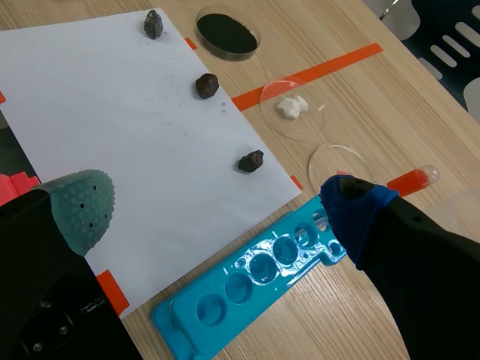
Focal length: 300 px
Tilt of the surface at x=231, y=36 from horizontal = 2°
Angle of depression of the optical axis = 60°
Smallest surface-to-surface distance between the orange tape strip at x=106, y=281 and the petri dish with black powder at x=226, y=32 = 273 mm
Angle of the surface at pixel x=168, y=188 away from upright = 90°
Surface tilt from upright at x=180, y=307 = 84°
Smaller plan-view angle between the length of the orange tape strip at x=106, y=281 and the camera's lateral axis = 53°
